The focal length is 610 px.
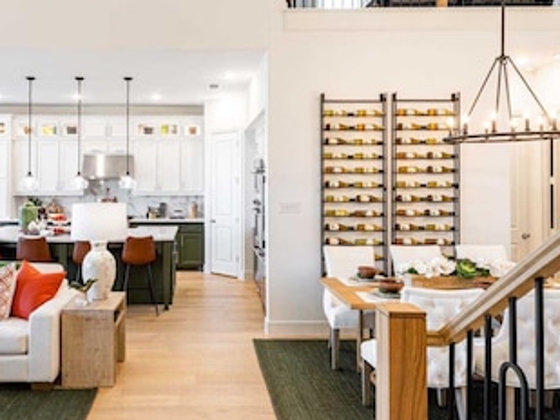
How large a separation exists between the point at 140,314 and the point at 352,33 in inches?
141

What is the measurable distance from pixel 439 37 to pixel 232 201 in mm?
4179

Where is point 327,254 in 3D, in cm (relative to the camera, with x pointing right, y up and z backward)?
(37, -37, -513)

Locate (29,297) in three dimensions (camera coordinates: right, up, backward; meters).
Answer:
(-1.75, -0.61, -4.09)

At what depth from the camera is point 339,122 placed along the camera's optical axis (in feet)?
19.2

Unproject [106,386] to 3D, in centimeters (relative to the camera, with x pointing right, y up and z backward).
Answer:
(-117, -118, -398)

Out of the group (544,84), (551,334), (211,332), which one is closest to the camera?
(551,334)

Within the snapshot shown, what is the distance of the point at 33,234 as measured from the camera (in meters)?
6.69

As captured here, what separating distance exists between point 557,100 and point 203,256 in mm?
5384

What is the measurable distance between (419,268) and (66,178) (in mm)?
7020

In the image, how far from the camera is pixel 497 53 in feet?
19.8

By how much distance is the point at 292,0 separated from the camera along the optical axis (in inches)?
251

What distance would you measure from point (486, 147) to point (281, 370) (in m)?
3.04

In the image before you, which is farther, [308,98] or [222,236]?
[222,236]

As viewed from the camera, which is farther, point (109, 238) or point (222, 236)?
point (222, 236)

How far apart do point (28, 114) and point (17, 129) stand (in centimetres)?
29

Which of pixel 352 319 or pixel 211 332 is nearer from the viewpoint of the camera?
pixel 352 319

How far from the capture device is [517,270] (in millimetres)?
1324

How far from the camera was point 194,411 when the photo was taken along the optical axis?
3.61 meters

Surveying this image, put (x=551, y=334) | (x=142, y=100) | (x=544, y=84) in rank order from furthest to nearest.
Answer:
(x=142, y=100)
(x=544, y=84)
(x=551, y=334)

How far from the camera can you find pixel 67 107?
372 inches

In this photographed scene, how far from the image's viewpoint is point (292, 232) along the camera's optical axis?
584 centimetres

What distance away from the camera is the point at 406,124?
595 centimetres
